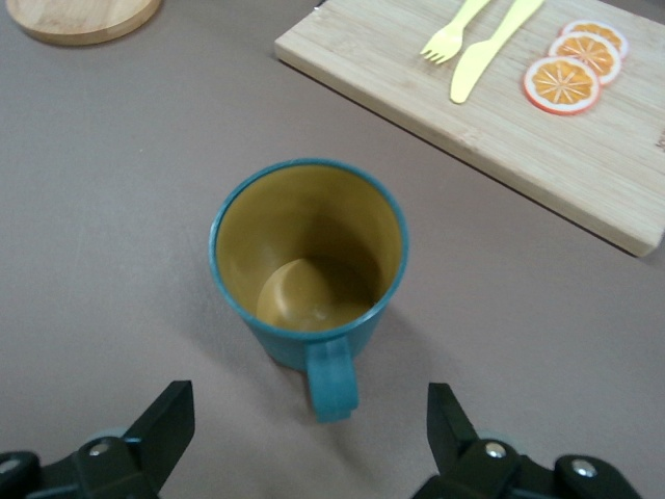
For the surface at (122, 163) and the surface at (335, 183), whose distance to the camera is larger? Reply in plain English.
Looks like the surface at (122, 163).
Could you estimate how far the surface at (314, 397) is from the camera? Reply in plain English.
Roughly 15.3 cm.
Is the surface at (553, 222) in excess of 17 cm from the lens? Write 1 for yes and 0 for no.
1
